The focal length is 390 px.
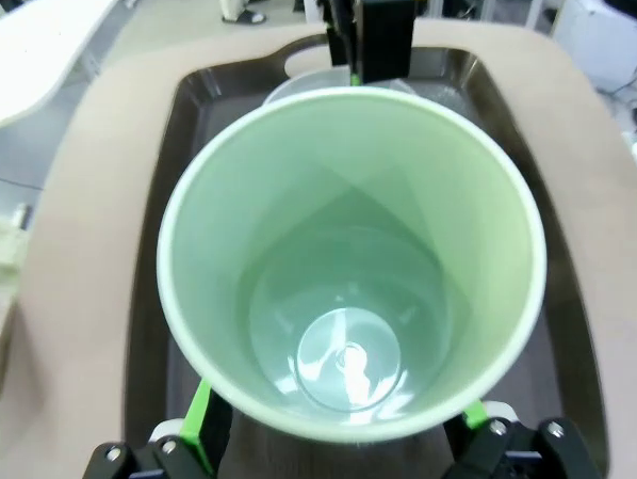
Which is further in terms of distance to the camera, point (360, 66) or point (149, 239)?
point (149, 239)

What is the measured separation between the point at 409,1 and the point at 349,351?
18.8 cm

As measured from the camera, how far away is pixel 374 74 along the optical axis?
21.4cm

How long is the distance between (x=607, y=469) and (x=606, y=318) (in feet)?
0.373

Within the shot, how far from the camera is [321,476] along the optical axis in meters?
0.190

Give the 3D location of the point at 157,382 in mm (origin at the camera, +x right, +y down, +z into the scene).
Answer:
(-101, 89, 216)

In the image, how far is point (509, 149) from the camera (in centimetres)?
27.7

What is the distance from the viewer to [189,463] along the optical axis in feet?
0.264

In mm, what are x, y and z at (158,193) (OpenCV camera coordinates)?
(-118, -34, 268)

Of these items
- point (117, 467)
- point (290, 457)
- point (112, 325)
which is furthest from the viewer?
point (112, 325)

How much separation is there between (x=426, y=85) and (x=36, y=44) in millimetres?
744

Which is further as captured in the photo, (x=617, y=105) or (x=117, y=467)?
(x=617, y=105)

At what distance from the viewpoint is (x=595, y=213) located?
265 millimetres

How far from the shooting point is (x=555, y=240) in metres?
0.230

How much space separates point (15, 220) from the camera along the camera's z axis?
1.427 m

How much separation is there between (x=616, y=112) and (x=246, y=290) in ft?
7.172

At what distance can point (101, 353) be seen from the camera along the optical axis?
23.6 cm

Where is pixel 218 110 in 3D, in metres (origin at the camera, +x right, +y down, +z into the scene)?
(-0.092, -0.120, 0.338)

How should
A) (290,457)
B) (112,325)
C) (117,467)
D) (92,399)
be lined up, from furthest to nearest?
1. (112,325)
2. (92,399)
3. (290,457)
4. (117,467)

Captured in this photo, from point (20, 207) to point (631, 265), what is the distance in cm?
209.2

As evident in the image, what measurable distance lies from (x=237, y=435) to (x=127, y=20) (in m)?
3.087

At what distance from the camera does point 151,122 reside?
0.345 m
